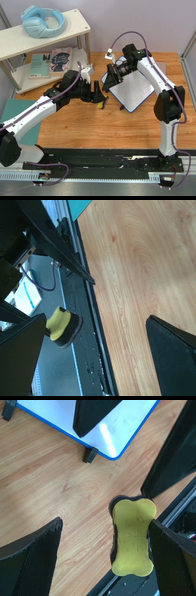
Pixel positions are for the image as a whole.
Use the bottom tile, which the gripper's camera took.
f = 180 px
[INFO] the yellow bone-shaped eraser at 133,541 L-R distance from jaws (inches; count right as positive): 1
